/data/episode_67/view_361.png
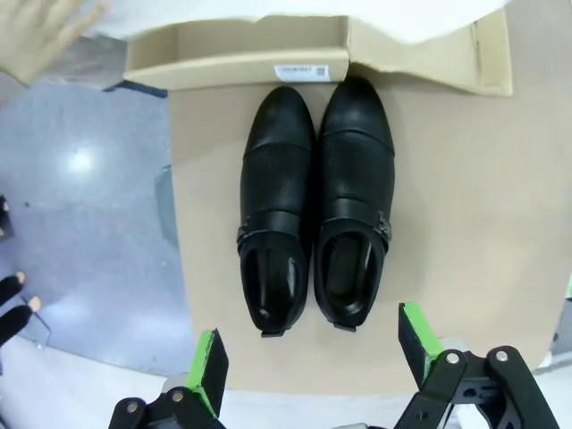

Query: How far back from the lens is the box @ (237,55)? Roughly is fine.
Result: 24 cm
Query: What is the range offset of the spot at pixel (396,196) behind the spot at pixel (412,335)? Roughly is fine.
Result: 27 cm
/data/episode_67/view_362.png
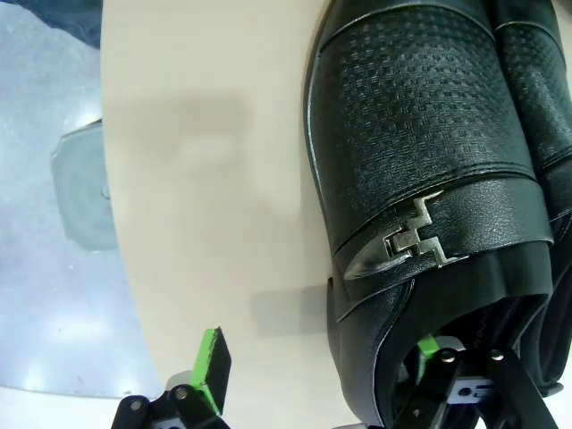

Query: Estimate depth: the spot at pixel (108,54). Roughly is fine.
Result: 12 cm
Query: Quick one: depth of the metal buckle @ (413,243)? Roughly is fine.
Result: 10 cm
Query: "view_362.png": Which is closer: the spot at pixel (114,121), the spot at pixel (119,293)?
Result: the spot at pixel (114,121)
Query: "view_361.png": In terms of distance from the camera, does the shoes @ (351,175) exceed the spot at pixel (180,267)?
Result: no
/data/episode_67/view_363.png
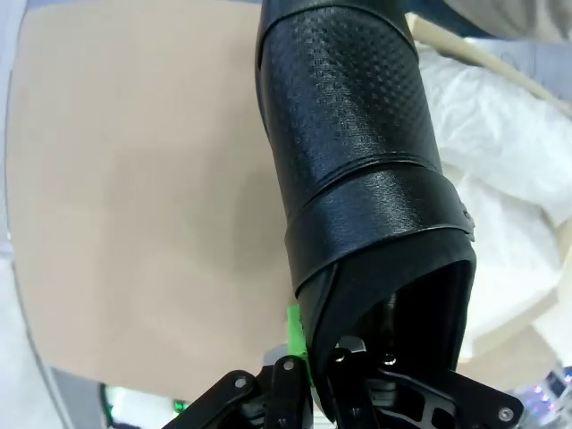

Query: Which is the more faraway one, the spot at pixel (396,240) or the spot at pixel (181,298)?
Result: the spot at pixel (181,298)
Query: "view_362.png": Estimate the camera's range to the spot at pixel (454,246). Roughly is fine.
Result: 9 cm
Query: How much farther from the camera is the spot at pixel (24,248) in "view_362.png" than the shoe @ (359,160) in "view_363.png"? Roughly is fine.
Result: 82 cm
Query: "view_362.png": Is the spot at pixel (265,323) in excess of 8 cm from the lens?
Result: yes
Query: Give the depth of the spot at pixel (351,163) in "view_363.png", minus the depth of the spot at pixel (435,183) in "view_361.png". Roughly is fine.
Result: -27 cm
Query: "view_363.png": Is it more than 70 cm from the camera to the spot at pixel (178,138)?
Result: no
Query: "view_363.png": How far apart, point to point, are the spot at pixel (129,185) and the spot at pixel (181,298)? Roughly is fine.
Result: 17 cm
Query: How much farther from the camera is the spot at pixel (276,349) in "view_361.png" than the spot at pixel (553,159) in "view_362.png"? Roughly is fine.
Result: 34 cm
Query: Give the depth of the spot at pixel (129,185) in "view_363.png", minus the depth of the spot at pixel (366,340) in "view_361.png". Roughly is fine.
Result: -8 cm
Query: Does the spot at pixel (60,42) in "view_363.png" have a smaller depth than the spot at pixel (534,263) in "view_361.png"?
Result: yes
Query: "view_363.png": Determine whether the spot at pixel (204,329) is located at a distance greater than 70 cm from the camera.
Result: no
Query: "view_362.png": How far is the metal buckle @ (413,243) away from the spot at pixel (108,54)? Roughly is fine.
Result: 15 cm
